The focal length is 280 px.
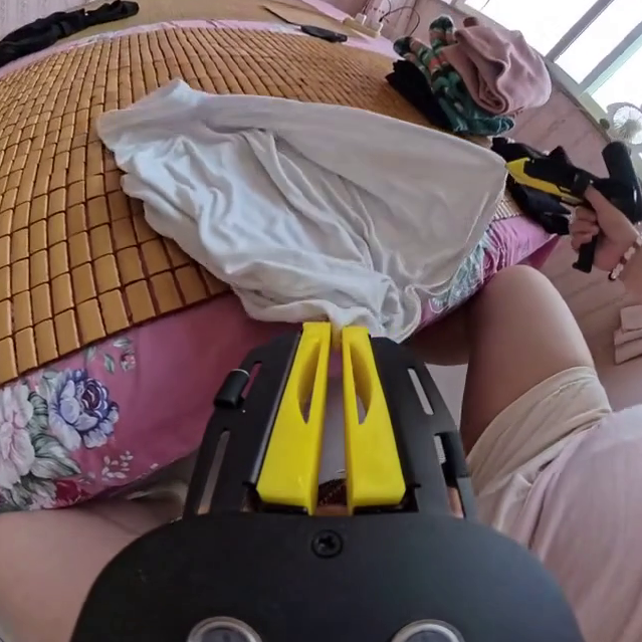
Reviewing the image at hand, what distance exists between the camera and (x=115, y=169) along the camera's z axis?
10.82 inches

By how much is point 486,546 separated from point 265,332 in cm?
25.1

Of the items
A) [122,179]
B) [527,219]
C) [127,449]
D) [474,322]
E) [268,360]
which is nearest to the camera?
[268,360]

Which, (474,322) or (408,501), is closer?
(408,501)

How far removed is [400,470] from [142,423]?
240 millimetres

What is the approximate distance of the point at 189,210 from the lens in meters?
0.259

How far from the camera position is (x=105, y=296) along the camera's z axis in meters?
0.229

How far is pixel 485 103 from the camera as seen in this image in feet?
1.700

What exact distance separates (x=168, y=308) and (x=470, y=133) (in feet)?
2.972

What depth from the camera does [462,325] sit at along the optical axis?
53.0 cm

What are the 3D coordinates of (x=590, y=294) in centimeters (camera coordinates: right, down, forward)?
(160.9, -16.1, 122.2)

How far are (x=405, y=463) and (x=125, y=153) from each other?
420mm

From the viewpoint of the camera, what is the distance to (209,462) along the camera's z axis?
0.067m

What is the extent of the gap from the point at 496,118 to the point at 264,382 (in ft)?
3.091

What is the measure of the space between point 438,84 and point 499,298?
59.5cm

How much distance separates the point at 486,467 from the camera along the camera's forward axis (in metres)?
0.262

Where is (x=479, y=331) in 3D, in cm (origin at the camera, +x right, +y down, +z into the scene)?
(27.7, 1.7, 44.8)

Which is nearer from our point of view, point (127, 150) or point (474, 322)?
point (127, 150)

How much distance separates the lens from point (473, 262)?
17.58 inches

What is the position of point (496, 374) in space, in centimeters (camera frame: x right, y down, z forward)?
(25.6, 7.8, 36.2)

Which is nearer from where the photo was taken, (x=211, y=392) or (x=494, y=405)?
(x=211, y=392)

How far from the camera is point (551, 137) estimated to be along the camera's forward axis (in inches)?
41.41

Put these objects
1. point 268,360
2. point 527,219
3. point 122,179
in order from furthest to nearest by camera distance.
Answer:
point 527,219 → point 122,179 → point 268,360
